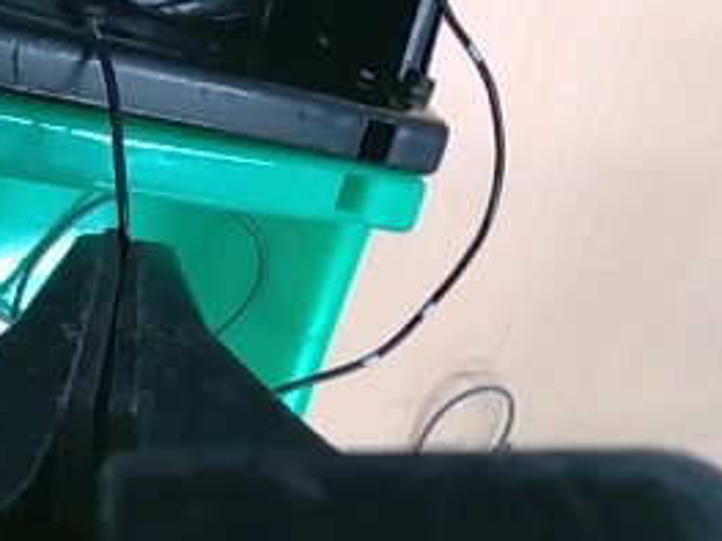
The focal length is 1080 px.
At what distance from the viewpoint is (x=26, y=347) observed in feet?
0.326

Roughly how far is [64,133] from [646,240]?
289mm

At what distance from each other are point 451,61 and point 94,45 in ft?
0.565

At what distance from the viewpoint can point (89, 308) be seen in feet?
0.363

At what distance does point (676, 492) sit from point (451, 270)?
0.297 meters

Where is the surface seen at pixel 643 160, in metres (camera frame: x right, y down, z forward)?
(0.092, -0.037, 0.376)

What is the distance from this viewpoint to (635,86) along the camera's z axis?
0.358 m

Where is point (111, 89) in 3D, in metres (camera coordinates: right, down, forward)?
(-0.034, -0.025, 0.142)

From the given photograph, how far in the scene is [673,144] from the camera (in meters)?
0.384

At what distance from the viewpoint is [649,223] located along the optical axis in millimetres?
393

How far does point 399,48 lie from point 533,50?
10.5 cm

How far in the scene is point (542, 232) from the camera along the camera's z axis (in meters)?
0.355

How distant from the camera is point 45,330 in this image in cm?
10.4

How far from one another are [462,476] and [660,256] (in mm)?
382

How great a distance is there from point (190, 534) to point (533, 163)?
313 millimetres

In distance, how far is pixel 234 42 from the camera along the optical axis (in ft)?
0.797

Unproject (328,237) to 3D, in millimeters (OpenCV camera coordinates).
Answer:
(-8, -7, 235)

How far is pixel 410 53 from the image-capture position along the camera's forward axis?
0.737 ft
